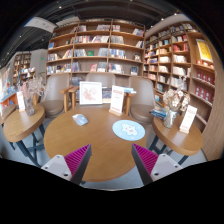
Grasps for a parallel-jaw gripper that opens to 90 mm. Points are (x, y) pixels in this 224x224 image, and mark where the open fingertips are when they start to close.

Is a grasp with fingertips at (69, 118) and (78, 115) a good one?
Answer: No

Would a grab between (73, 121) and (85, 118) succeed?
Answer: Yes

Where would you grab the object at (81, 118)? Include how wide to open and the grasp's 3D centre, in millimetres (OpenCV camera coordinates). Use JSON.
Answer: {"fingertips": [[76, 124], [87, 119]], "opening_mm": 89, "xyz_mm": [-189, 62, 525]}

